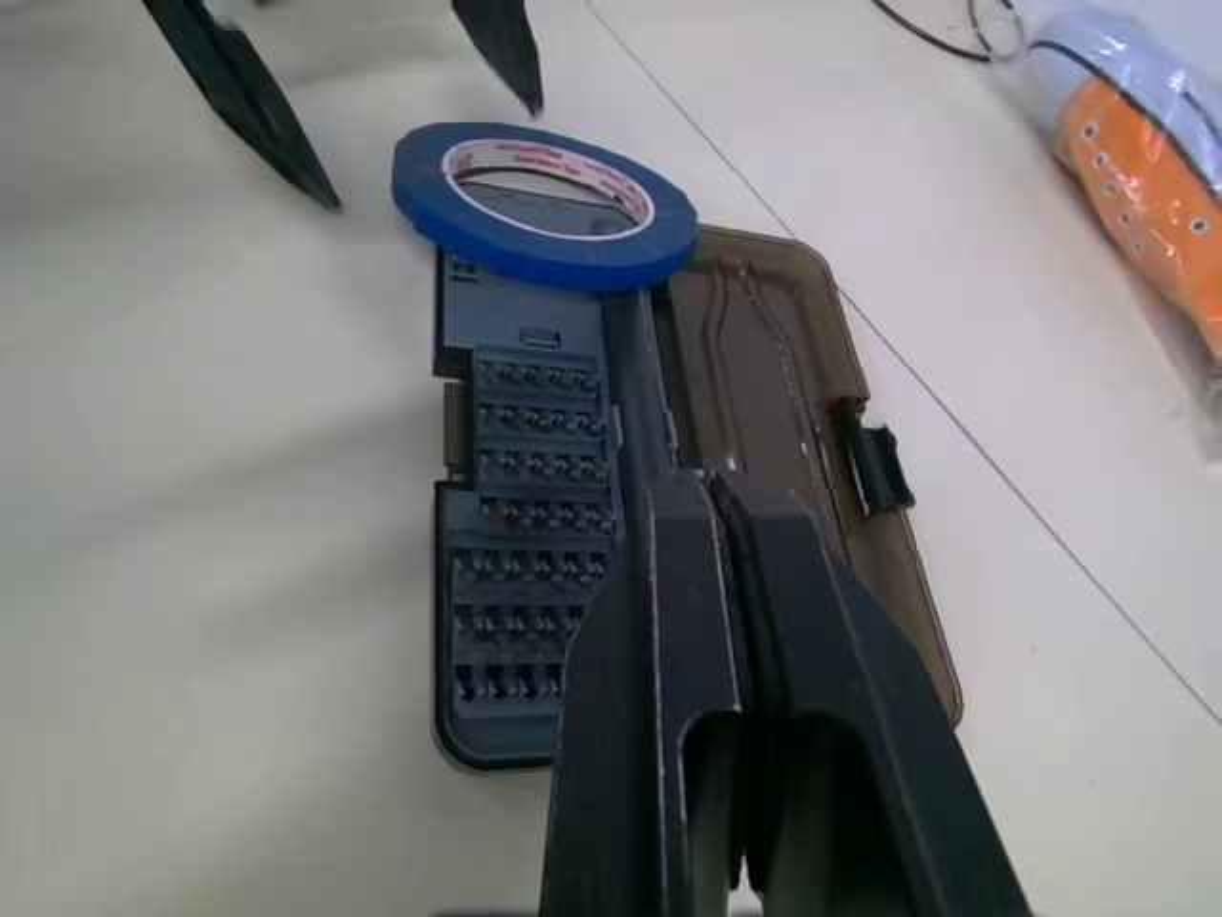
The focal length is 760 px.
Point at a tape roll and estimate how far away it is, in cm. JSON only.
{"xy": [440, 153], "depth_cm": 25.2}
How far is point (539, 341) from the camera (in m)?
0.250
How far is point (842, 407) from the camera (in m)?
0.299
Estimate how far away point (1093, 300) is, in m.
0.449
